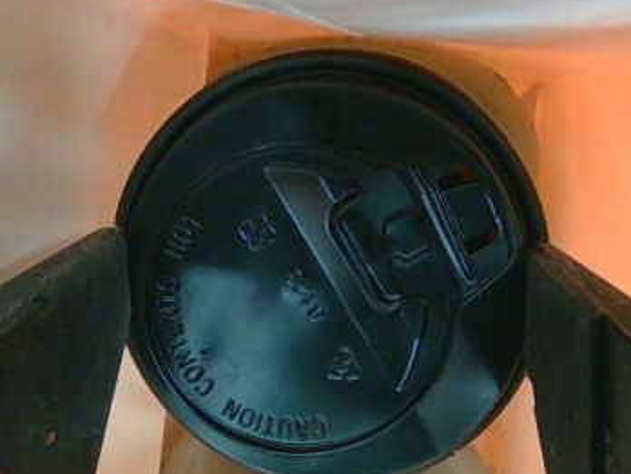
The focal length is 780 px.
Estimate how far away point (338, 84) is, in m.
0.141
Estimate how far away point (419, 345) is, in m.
0.141
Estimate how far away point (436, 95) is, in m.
0.142
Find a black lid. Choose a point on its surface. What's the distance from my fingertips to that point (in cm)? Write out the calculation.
Where the fingertips would meet: at (323, 251), depth ≈ 14.9 cm
Black lid: at (327, 215), depth ≈ 14.3 cm
Ahead = object depth - fingertip depth = 14.3 - 14.9 = -0.6 cm
Right of the fingertips ≈ 0.1 cm
Down from the fingertips ≈ -0.7 cm
Total distance = √(ahead² + right² + down²) = √((-0.6)² + 0.1² + (-0.7)²) = 0.9 cm
